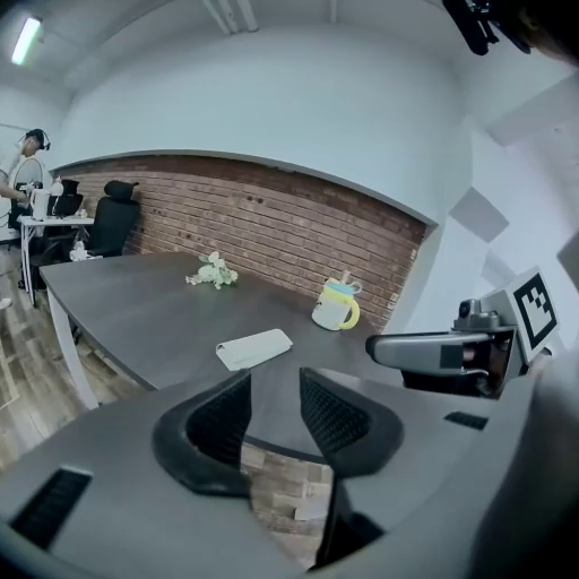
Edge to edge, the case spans 2.5 inches.
